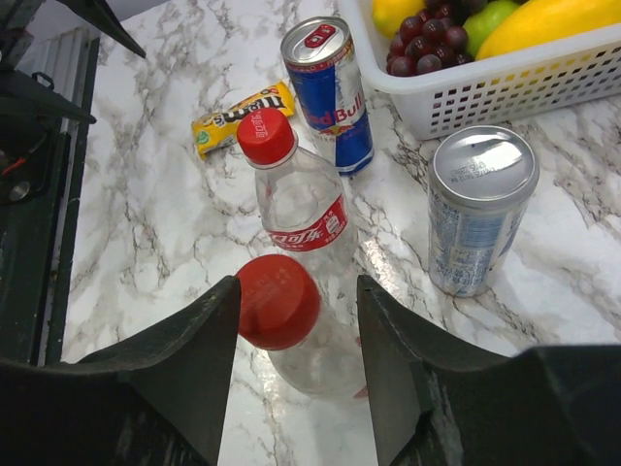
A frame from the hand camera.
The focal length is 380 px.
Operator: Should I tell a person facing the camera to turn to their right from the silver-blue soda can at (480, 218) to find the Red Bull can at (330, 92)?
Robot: yes
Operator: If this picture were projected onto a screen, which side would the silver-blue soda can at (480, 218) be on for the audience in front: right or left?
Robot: right
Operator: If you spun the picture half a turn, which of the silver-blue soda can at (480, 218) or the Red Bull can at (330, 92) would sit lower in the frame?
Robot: the Red Bull can
